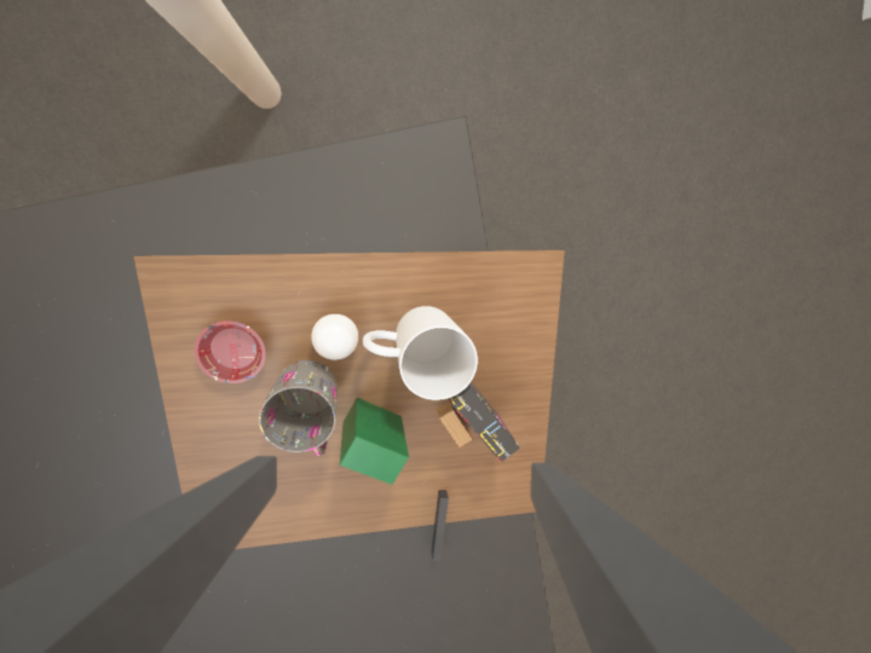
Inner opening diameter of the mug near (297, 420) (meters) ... 0.08
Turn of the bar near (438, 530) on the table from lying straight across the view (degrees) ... 84
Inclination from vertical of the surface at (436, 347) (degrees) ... 90
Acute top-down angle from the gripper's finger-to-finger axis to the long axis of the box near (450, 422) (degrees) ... 58
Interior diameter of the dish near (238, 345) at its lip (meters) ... 0.07
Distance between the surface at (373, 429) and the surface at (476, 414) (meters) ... 0.13
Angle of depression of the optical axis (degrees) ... 71
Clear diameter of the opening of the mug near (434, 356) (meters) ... 0.09
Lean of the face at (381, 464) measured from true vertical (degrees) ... 90
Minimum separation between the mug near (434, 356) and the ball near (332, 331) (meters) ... 0.01
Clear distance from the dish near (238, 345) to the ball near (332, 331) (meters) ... 0.06
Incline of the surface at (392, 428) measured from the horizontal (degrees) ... 90
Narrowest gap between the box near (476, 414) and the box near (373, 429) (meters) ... 0.08
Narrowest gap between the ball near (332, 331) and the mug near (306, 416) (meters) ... 0.02
